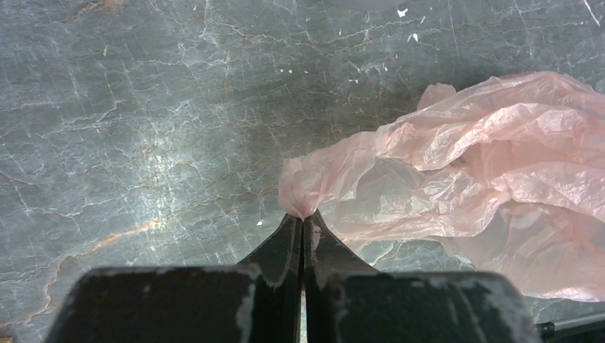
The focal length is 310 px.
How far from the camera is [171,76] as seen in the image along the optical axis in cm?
23.3

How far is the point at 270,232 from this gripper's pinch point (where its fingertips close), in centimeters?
13.4

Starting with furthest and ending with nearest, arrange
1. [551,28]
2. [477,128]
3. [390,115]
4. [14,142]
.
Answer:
[551,28] → [390,115] → [14,142] → [477,128]

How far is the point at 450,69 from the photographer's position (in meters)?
0.300

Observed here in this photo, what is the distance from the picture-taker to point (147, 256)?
9.77 inches

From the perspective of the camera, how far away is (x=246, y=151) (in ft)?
0.844

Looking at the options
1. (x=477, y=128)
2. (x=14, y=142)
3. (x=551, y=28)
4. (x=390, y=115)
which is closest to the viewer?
(x=477, y=128)

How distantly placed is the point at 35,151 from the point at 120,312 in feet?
0.840

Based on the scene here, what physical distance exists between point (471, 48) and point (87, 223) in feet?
1.228

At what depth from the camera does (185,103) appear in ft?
0.782

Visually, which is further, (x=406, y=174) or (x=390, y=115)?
(x=390, y=115)

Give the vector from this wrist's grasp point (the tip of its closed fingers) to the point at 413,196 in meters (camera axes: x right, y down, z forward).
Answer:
(0.072, -0.002, 0.055)

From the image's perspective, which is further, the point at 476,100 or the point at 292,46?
the point at 292,46

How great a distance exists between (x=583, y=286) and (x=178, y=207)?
299mm

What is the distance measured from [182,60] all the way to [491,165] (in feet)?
0.767

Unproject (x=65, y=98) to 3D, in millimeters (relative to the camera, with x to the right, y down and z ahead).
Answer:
(-172, -53, 216)

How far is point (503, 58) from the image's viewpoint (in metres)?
0.315

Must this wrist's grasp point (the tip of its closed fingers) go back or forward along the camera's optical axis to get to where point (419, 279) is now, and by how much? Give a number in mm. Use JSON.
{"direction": "back", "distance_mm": 117}

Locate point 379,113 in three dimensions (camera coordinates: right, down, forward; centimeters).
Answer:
(6.7, -5.4, 28.6)

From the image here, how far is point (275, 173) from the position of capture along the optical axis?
26.7 cm

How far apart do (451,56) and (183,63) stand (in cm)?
24.5

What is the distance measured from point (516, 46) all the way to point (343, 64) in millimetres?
195

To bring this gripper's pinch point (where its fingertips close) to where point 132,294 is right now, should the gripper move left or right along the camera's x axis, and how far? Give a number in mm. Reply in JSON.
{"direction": "left", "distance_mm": 16}

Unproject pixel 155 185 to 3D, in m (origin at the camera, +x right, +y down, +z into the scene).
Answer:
(-0.120, 0.010, 0.242)

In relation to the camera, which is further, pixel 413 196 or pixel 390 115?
pixel 390 115

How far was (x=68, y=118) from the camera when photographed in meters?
0.218

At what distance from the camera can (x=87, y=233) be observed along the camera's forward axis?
0.233 meters
